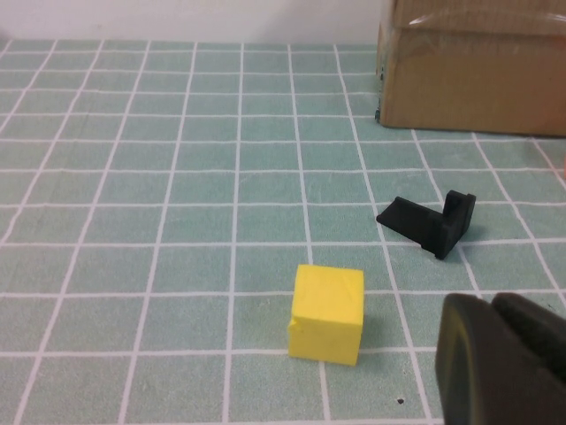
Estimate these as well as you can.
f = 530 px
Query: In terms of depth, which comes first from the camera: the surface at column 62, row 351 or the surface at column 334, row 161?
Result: the surface at column 62, row 351
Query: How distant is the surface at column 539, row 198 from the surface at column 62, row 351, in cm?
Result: 32.2 centimetres
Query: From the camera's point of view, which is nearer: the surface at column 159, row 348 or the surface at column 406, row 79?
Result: the surface at column 159, row 348
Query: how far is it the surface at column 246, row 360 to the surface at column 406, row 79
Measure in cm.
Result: 25.5 centimetres
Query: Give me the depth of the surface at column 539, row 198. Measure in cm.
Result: 38.0 centimetres
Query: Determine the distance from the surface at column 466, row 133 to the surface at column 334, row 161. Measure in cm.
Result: 11.7 centimetres
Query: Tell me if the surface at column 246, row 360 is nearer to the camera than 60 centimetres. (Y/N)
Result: Y
